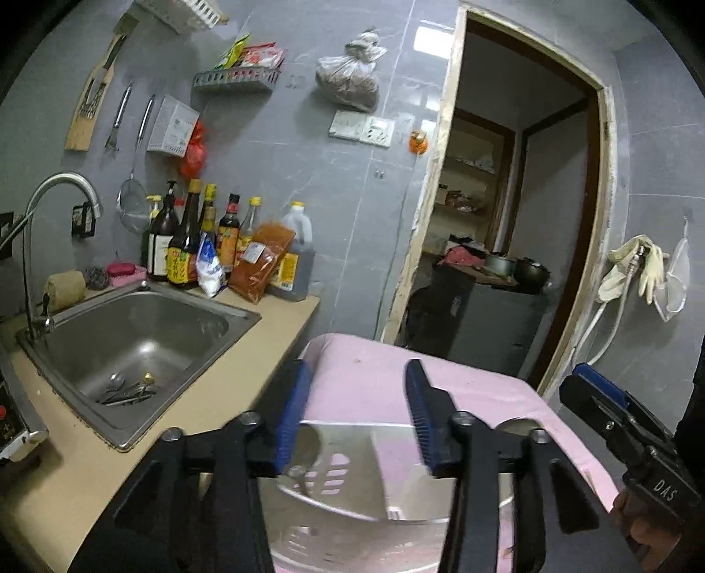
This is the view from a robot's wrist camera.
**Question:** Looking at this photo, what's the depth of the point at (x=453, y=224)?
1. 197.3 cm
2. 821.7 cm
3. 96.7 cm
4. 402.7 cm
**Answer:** 1. 197.3 cm

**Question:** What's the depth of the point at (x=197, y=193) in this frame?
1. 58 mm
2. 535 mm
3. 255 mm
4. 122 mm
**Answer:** 2. 535 mm

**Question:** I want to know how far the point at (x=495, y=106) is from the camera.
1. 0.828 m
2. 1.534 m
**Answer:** 2. 1.534 m

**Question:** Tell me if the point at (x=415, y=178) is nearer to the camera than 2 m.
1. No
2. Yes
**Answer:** 2. Yes

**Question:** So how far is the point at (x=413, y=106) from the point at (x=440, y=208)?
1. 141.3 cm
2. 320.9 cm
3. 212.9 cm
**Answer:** 1. 141.3 cm

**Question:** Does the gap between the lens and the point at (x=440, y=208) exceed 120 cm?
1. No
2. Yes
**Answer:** 2. Yes

